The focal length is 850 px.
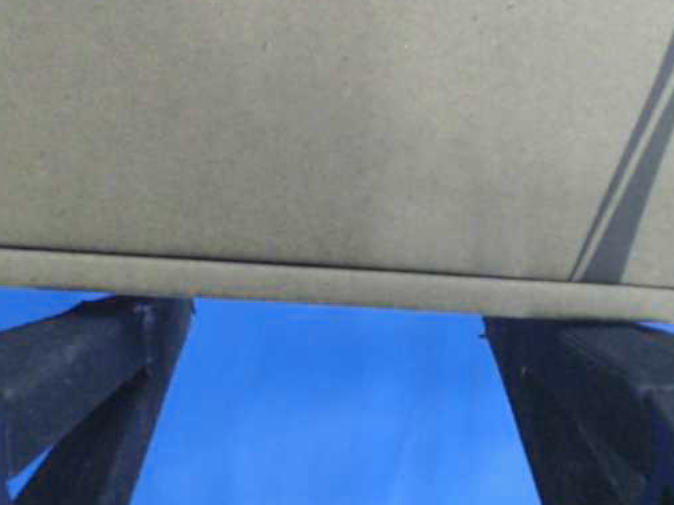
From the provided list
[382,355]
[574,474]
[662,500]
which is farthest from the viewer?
[382,355]

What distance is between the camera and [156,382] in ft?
0.47

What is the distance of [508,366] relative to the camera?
0.15 metres

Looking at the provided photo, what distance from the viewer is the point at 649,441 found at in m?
0.09

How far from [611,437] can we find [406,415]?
18.3 cm

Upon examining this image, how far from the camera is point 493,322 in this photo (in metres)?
0.16

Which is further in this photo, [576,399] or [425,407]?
[425,407]

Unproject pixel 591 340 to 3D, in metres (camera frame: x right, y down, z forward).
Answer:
(0.033, 0.011, 0.109)

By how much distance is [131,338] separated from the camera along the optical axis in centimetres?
13.1

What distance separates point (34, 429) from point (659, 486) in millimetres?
70

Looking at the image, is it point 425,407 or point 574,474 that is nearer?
point 574,474

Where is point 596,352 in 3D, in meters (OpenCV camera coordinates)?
(0.032, 0.013, 0.106)

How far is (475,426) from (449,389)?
0.01m

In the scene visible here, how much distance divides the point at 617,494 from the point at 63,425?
0.08 meters

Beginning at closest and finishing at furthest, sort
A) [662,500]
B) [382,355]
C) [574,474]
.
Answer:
[662,500] < [574,474] < [382,355]

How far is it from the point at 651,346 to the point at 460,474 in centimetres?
19.0

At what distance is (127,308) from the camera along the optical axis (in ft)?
0.42

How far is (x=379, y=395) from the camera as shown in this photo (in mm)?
282

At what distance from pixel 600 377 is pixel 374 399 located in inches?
7.16

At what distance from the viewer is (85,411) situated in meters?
0.12

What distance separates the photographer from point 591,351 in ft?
0.35

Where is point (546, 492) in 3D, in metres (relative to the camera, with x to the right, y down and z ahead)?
(0.032, 0.037, 0.131)

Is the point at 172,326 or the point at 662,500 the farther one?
the point at 172,326
